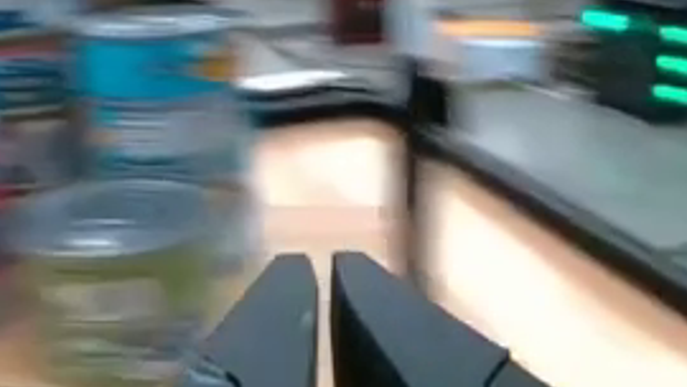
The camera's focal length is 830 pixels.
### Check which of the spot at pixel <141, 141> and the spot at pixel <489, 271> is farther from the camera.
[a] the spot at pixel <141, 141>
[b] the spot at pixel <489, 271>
[b] the spot at pixel <489, 271>

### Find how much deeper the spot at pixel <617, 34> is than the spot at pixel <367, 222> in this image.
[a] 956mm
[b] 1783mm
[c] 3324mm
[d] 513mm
[c] 3324mm

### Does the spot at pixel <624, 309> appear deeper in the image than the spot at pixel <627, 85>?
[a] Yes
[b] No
[b] No

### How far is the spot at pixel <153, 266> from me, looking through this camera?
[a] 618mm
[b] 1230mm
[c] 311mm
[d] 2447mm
[c] 311mm

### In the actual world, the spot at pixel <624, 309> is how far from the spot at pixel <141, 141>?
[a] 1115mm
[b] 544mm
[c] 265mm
[c] 265mm

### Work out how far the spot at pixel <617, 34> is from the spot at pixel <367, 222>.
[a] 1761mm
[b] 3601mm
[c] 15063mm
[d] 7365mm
[b] 3601mm

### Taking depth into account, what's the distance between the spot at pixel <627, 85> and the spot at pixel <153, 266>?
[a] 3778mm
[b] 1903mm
[a] 3778mm

